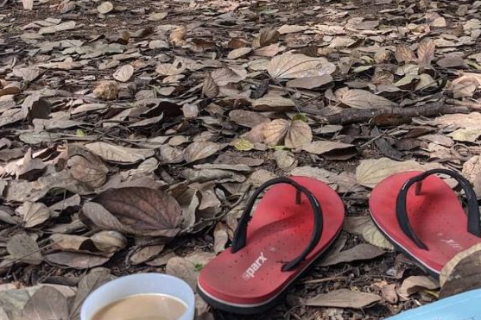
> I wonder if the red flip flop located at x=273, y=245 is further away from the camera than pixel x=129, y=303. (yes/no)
yes
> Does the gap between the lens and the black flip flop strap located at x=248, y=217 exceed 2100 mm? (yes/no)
no
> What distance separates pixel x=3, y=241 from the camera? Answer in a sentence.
The distance between the lens and pixel x=3, y=241 is 946 mm.
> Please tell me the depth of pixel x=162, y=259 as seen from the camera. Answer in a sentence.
Pixel x=162, y=259 lies at roughly 929 mm from the camera.
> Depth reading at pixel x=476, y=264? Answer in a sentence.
Pixel x=476, y=264 lies at roughly 841 mm from the camera.
